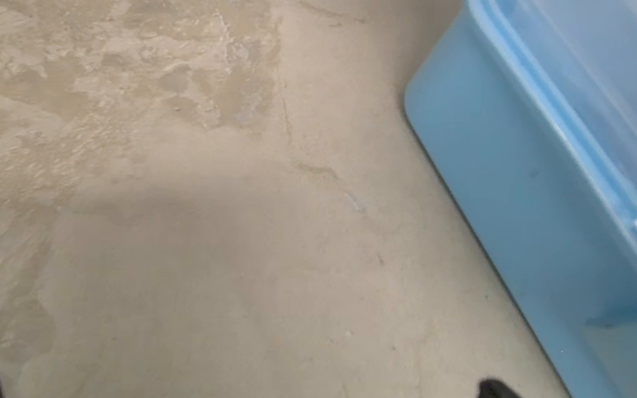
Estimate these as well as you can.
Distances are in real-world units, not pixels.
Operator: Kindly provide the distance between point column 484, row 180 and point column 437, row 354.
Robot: 6.3 cm.
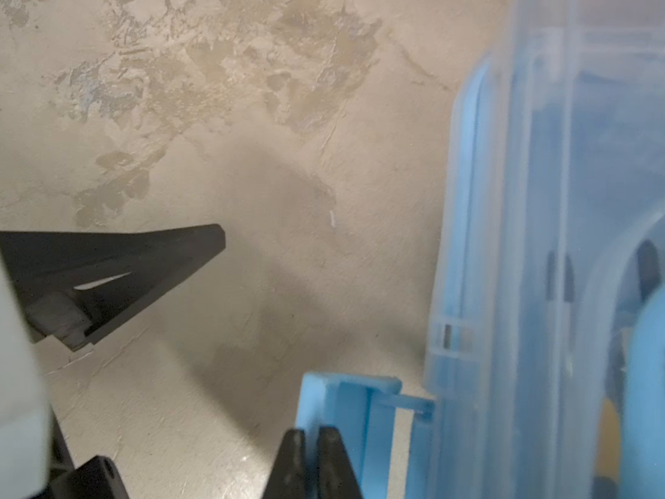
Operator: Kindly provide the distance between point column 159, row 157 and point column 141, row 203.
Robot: 3.0 cm.
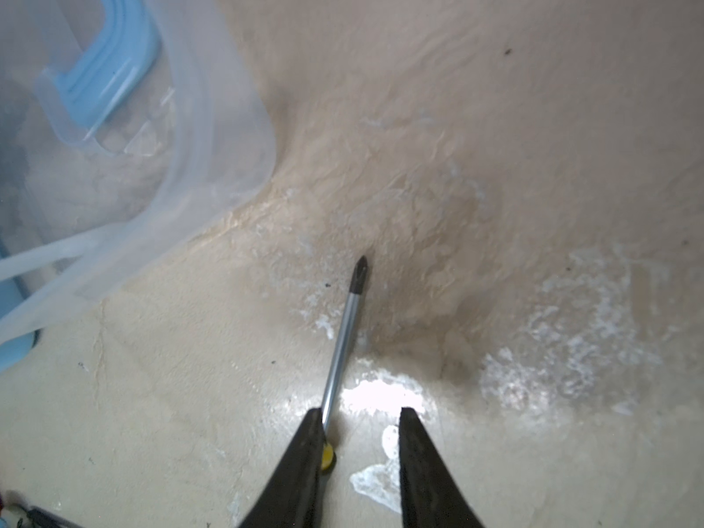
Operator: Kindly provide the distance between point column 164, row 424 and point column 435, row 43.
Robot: 19.4 cm.
